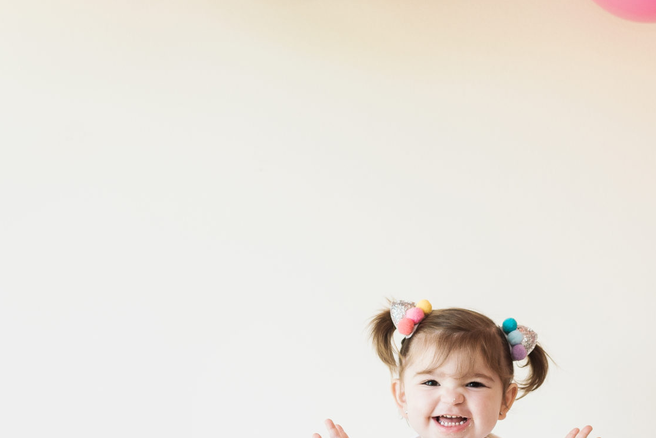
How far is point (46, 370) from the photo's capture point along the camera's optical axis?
202 cm

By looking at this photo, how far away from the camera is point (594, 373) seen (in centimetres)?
196

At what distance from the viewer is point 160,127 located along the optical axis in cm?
202

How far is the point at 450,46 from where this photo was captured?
2.00m

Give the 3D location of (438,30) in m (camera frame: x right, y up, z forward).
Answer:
(0.21, 0.35, 2.00)

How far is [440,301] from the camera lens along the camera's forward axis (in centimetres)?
200

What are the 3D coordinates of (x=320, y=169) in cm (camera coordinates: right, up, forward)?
(-1, 9, 201)

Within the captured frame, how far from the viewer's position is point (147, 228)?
2.02 metres

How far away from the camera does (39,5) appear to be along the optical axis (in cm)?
204

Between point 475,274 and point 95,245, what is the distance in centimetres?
70

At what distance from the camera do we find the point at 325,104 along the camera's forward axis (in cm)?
201

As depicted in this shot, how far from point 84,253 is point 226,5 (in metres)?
0.52

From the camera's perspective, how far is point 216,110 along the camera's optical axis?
2017 millimetres

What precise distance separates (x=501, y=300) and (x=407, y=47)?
50 cm

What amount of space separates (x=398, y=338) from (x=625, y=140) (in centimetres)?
57

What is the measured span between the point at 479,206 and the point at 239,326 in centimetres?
50

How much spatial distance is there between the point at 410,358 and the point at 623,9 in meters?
0.67

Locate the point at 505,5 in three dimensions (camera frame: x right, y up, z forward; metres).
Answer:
(0.33, 0.40, 1.99)
